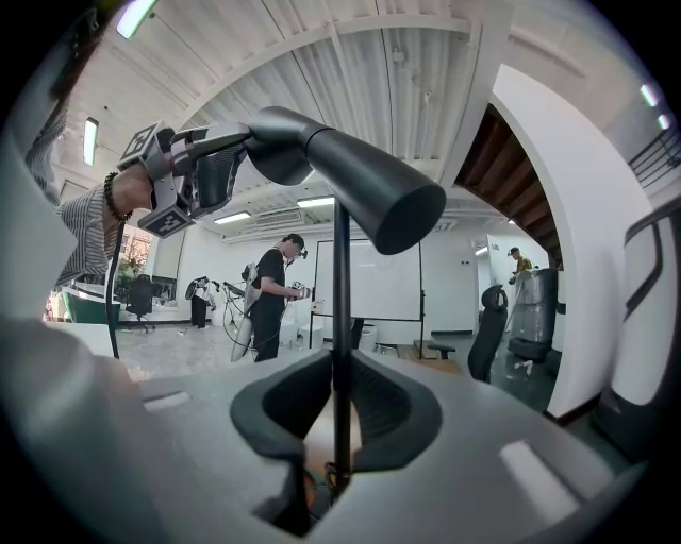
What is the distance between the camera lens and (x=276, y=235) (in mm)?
3801

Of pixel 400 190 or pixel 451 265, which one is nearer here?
pixel 400 190

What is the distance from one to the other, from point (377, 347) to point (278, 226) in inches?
140.05

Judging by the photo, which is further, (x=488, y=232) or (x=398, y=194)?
(x=488, y=232)

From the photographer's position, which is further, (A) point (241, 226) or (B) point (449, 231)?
(A) point (241, 226)

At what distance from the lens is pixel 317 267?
1.94m

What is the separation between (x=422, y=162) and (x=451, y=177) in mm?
455

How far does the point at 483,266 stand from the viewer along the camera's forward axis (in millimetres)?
2857

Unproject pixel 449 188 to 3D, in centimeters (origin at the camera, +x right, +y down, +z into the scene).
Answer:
(161.5, -126.3, 199.9)

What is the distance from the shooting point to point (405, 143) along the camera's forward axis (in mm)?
1631

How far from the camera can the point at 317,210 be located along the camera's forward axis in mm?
3505

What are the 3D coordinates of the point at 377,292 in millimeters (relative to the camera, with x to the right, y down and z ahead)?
(375, 222, 1697)

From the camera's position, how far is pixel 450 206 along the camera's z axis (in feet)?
8.54

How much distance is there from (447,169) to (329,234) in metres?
2.71

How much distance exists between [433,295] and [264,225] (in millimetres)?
4345

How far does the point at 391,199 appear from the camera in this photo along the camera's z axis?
0.07 m

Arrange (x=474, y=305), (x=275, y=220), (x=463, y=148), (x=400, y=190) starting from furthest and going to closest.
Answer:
(x=275, y=220) → (x=474, y=305) → (x=463, y=148) → (x=400, y=190)

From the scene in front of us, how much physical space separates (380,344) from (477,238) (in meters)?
3.19

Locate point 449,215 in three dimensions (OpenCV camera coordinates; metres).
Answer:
(2.077, -1.108, 2.684)

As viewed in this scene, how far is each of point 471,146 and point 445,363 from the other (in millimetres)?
2408

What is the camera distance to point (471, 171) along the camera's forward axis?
1592mm

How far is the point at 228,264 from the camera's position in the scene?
4366mm

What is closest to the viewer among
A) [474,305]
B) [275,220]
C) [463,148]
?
[463,148]
